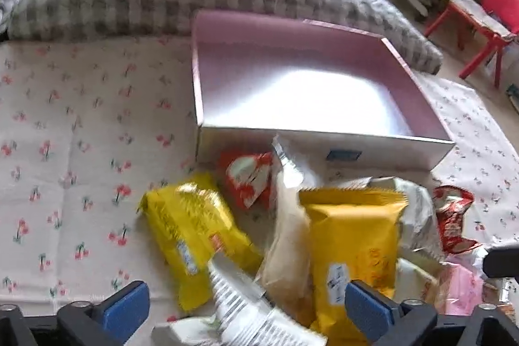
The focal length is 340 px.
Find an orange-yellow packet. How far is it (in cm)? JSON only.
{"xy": [354, 229], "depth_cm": 19.3}
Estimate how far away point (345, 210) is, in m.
0.199
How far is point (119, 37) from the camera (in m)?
0.353
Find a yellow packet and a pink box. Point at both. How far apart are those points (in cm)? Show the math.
Yellow packet: pixel (190, 217), depth ≈ 22.6 cm
Pink box: pixel (336, 90), depth ≈ 36.8 cm
Offset across the image ≈ 20.1 cm
Depth offset = 36.8 - 22.6 = 14.2 cm
Straight-line distance = √(offset across the image² + depth offset²) = √(20.1² + 14.2²) = 24.6 cm
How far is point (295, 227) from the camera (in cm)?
21.6
